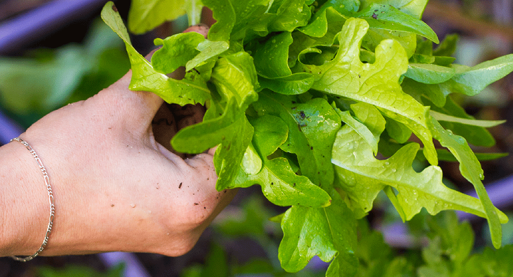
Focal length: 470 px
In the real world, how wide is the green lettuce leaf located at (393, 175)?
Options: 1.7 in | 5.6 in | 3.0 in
1.7 in
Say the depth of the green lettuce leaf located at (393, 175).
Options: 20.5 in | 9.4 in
9.4 in
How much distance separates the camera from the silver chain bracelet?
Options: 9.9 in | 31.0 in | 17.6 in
9.9 in
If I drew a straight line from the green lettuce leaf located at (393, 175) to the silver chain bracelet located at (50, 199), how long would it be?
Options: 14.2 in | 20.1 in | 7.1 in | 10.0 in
7.1 in
